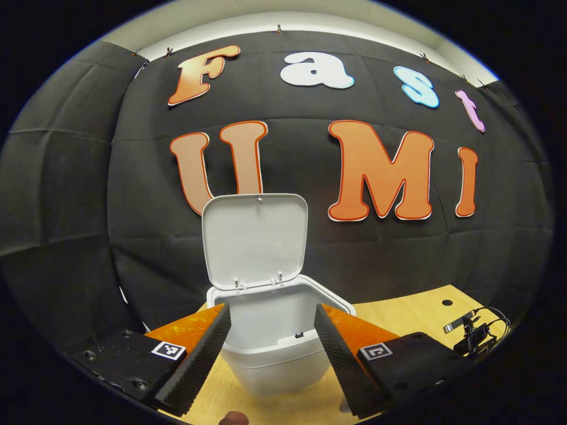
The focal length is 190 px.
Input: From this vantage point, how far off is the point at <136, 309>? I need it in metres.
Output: 0.549
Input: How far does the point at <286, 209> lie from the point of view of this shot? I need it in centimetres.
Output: 39.2
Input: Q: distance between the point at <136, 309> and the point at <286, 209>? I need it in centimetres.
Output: 84.5
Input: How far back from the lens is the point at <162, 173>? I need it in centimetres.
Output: 58.8
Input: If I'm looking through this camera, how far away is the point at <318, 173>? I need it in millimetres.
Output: 531
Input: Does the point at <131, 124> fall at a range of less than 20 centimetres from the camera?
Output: No.
